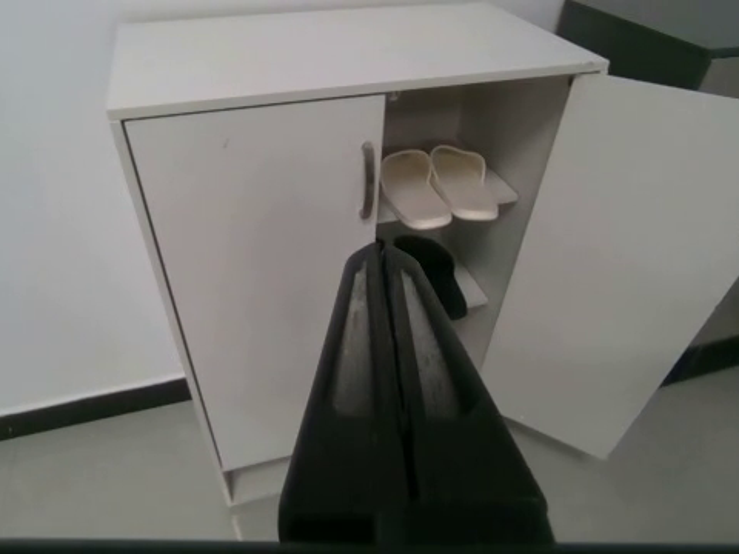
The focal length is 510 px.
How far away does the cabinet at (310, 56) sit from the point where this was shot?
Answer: 55.6 cm.
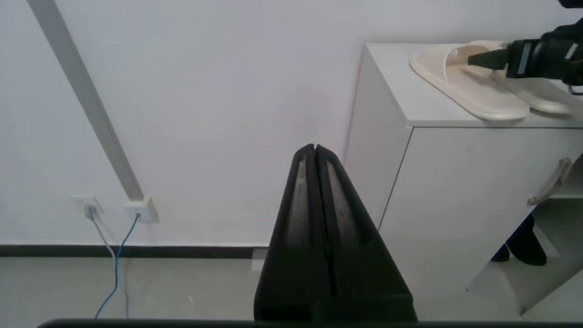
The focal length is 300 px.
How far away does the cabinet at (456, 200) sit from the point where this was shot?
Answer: 48.4 cm.
